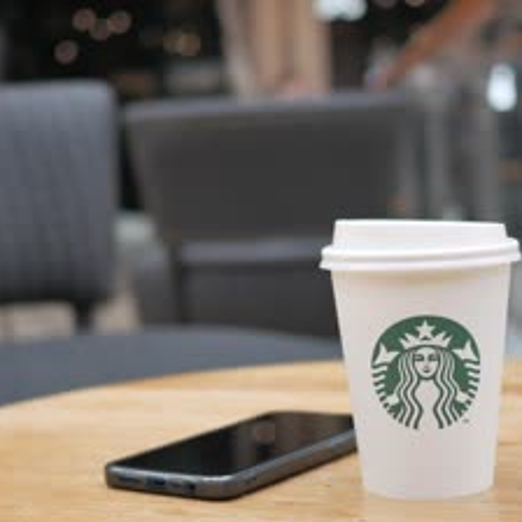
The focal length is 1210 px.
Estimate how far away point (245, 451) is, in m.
0.78
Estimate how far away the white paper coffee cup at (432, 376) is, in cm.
68.3
